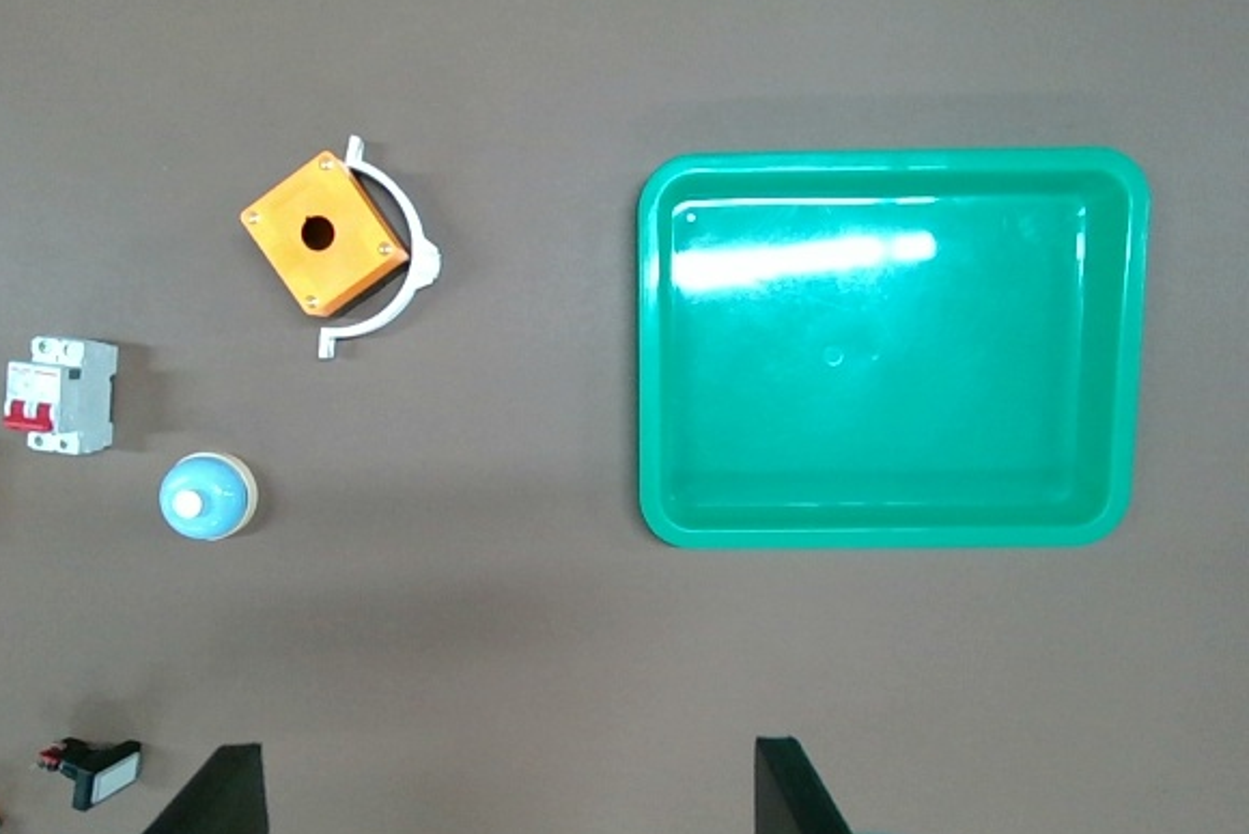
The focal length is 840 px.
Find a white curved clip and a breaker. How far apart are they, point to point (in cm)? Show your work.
White curved clip: at (423, 270), depth: about 57.2 cm
Breaker: at (59, 388), depth: about 54.3 cm
Gap across the image: about 24.9 cm
Depth gap = 57.2 - 54.3 = 2.9 cm
Total distance = sqrt(gap across the image^2 + depth gap^2) = sqrt(24.9^2 + 2.9^2) = 25.1 cm
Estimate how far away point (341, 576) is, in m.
0.612
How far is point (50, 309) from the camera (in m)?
0.599
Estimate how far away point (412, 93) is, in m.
0.570
